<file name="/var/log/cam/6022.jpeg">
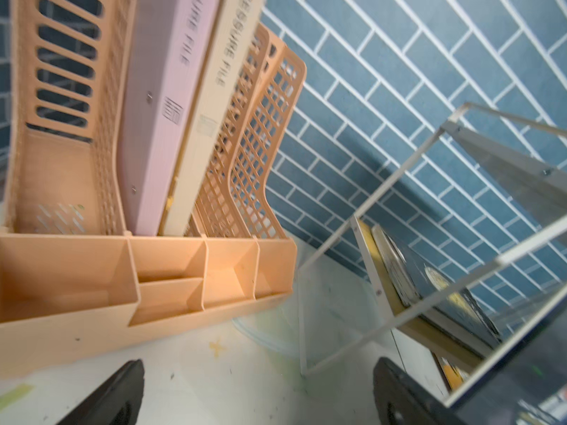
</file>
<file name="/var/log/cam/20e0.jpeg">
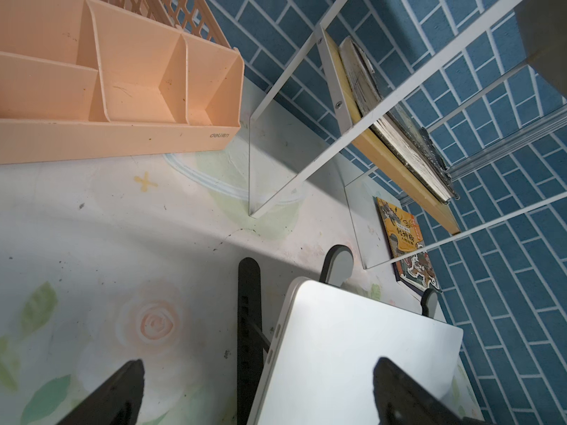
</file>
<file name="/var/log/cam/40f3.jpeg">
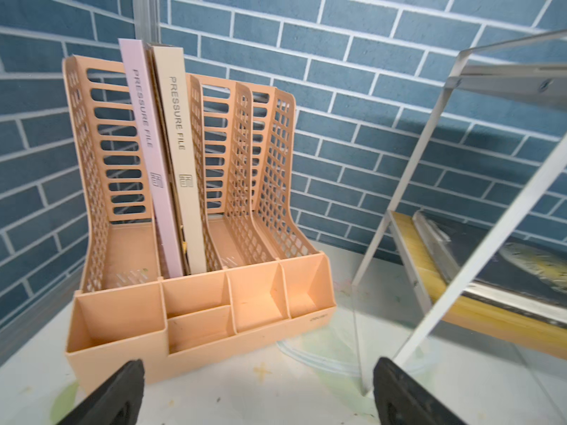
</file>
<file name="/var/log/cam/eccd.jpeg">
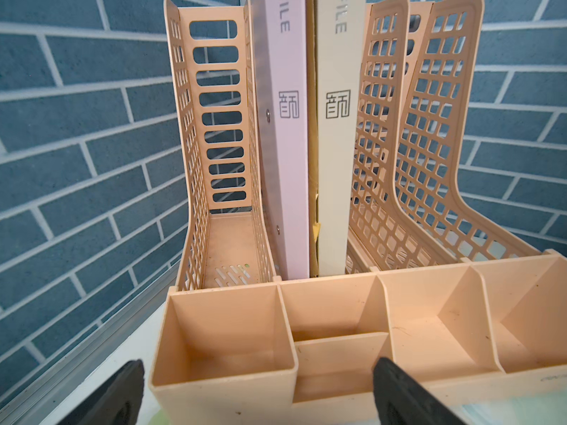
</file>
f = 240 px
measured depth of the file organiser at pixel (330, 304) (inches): 7.6
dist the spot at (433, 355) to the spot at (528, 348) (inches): 4.0
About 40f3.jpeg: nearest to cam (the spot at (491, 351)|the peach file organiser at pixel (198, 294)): peach file organiser at pixel (198, 294)
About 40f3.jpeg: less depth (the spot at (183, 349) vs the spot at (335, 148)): spot at (183, 349)
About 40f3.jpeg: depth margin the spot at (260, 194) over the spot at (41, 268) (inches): 8.4
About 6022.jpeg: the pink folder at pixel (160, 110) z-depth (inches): 6.2
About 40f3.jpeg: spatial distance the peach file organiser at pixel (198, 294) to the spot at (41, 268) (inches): 11.1
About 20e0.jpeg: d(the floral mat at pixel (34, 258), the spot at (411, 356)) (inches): 12.6
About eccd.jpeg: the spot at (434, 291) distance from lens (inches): 8.4
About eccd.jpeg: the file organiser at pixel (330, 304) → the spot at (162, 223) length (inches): 11.0
